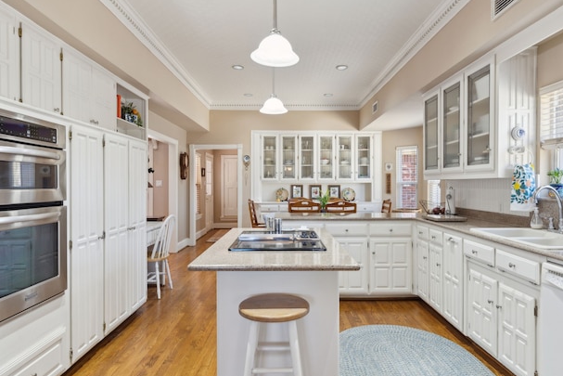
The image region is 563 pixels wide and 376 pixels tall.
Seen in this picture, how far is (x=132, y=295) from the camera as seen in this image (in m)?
3.06

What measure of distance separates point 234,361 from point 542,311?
1.74 meters

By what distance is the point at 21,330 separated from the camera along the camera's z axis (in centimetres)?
179

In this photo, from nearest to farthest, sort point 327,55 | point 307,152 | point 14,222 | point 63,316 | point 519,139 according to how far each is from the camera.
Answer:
point 14,222, point 63,316, point 519,139, point 327,55, point 307,152

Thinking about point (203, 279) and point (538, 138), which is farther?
point (203, 279)

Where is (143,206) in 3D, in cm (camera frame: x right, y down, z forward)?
(-144, 19, 330)

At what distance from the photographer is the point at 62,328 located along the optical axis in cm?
210

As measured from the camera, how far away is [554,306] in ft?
5.50

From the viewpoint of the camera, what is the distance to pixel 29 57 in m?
1.93

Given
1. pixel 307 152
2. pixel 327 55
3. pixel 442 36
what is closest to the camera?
pixel 442 36

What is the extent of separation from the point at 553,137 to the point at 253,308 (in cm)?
259

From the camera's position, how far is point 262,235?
2331mm

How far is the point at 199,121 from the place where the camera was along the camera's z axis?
224 inches

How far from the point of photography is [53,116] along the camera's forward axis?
6.67 ft

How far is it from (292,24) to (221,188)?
21.4 ft

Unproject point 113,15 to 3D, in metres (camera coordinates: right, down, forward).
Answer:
(-1.43, -1.47, 2.70)

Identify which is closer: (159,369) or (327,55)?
(159,369)

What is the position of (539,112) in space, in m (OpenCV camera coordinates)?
(2.06, -0.60, 2.53)

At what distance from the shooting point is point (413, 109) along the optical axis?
4.61 metres

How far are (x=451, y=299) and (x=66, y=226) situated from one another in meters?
3.05

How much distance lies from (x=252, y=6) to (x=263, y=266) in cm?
245

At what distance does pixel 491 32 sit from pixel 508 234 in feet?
5.05

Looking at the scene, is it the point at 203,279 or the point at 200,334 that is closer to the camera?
the point at 200,334
